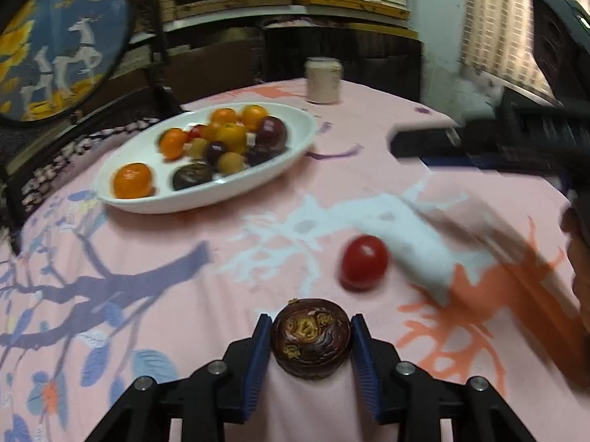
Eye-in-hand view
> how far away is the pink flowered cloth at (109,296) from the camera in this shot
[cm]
14.0
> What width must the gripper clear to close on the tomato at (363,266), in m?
0.028
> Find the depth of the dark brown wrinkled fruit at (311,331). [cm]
11.1
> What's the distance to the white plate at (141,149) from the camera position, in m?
0.264
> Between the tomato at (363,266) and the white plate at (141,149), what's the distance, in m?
0.322
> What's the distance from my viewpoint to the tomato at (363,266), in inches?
5.6
